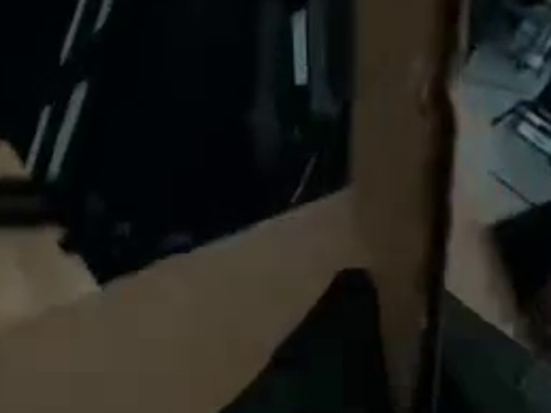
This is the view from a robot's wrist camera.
Who's closer to the camera, the point at (373,352) or the point at (547,20)? -> The point at (373,352).
The point at (528,60) from the point at (547,20), distance? A rough figure will do. Say it as you would aloud. -> Two hundred ninety-five millimetres.
Compute the depth of the point at (49,207) in camera coordinates. A rough figure will do. Say it as you would aloud. -> Nine hundred fifteen millimetres.
Which would the camera see as farther away: the point at (354,294) or the point at (54,267)? -> The point at (54,267).
At what distance from the camera does the point at (528,60) appear? A rough figure will do. Say it as you would aloud. -> Four thousand three hundred seventeen millimetres.
Can you tell how far the point at (315,403) is from the camera? A rough figure will do. Say it as you would aloud. -> Sixty-five millimetres.
